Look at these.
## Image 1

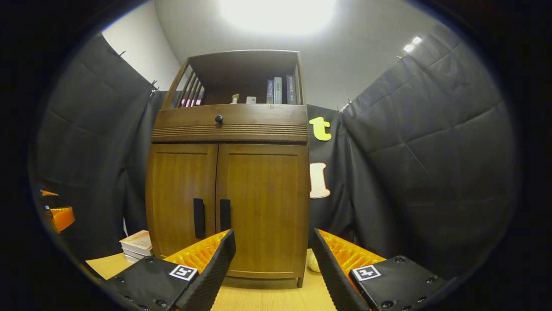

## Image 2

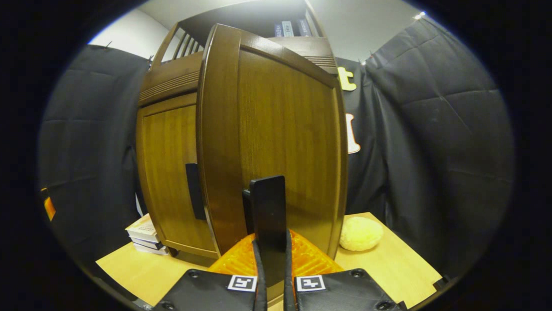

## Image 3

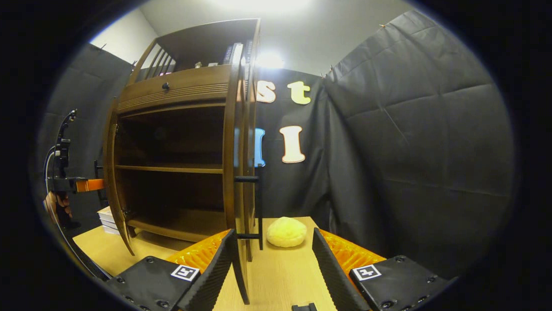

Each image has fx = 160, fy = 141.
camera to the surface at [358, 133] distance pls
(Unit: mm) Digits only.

824

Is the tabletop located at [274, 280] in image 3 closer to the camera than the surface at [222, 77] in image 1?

yep

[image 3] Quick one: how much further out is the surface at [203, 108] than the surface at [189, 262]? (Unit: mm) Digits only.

365

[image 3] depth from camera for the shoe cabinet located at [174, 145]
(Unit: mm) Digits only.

695

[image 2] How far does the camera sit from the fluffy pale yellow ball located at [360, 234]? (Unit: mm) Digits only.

446

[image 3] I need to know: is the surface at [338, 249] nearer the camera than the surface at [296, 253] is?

yep

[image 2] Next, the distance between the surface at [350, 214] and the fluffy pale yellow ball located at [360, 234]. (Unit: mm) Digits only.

713

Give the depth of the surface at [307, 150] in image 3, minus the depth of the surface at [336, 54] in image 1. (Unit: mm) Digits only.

-311

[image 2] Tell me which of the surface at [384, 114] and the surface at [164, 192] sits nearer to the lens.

surface at [164, 192]

